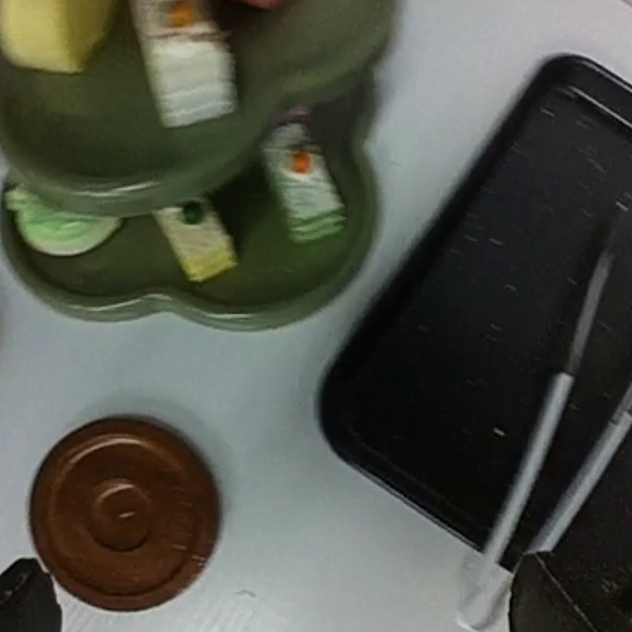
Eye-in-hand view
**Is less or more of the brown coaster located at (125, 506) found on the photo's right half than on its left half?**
less

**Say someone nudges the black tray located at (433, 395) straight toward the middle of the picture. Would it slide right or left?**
left

